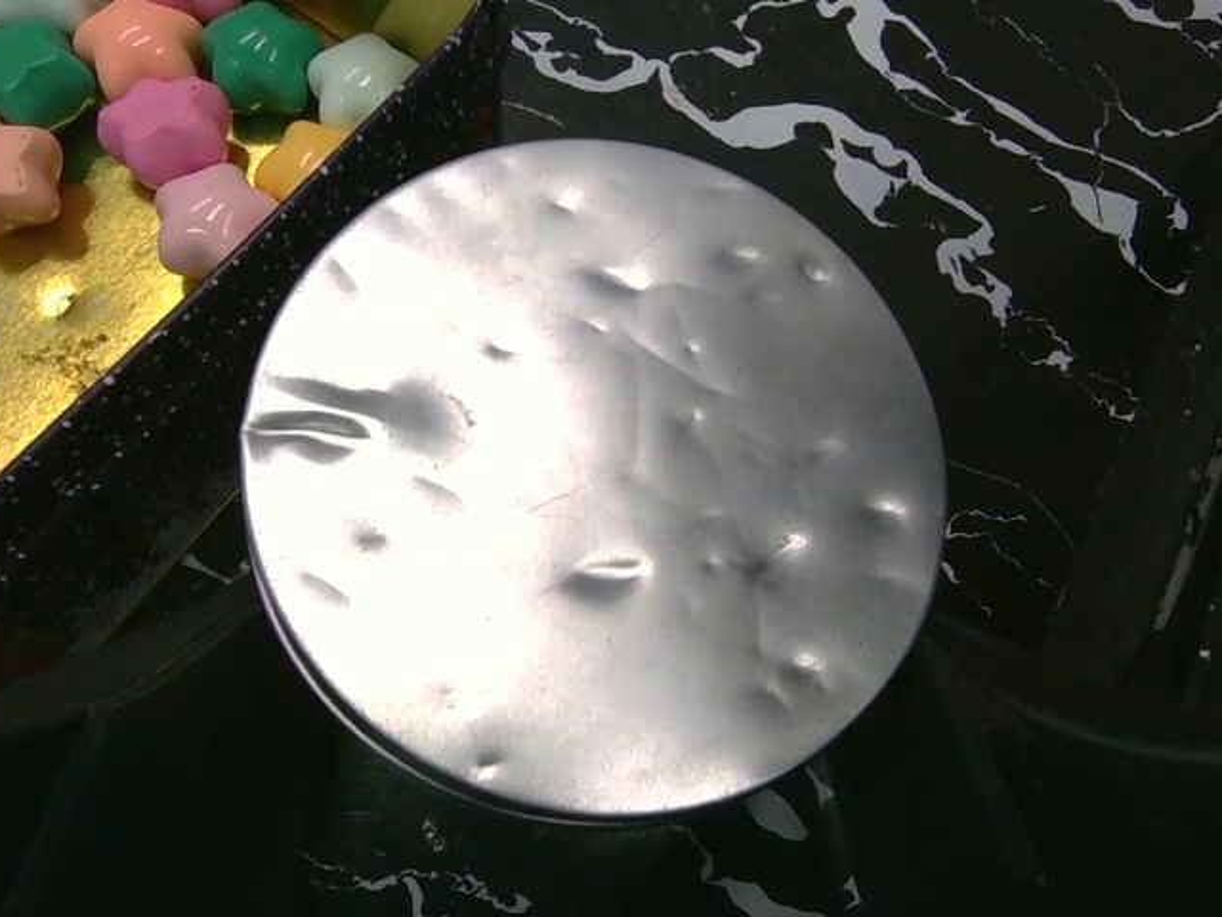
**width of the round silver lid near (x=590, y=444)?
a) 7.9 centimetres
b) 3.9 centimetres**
a) 7.9 centimetres

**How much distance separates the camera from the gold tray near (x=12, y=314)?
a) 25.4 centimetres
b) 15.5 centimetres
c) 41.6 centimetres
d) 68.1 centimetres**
b) 15.5 centimetres

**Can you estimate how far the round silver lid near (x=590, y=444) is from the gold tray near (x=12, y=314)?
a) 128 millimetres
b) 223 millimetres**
a) 128 millimetres

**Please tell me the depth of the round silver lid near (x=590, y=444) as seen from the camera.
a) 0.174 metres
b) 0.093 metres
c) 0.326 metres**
b) 0.093 metres

